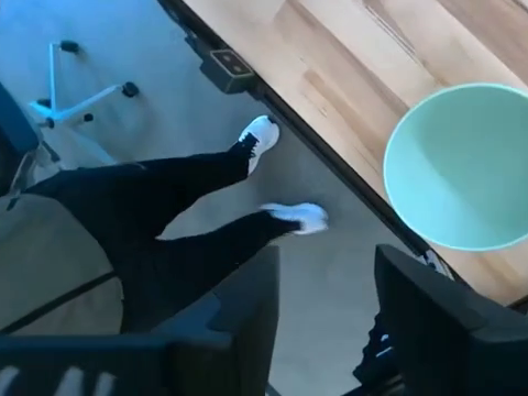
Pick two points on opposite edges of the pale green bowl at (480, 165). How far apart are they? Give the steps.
True span ≈ 14.8 cm
Edge pixels: (477, 84), (477, 251)
Apparent span = 251 − 84 = 167 px
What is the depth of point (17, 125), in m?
1.28
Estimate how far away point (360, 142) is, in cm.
42.2
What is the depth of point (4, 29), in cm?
181.7
